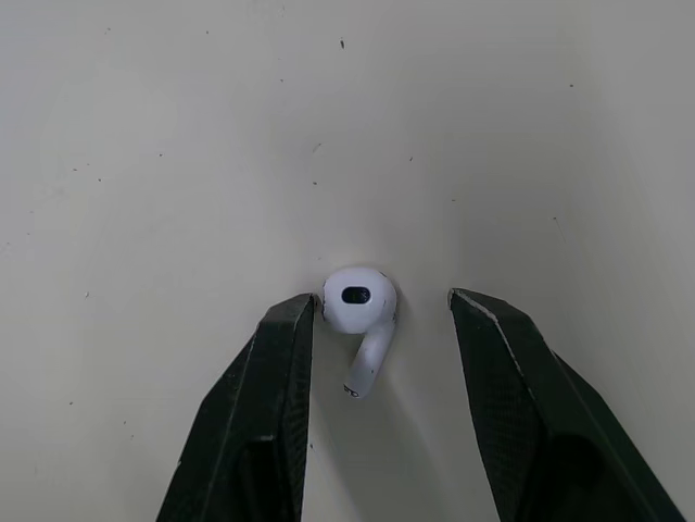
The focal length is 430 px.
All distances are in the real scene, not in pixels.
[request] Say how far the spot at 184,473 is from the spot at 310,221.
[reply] 60 mm
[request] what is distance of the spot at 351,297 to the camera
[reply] 96 mm
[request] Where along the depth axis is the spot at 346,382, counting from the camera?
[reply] 100 mm
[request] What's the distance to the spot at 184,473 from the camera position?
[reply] 58 mm
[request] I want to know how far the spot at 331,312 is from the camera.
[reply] 96 mm
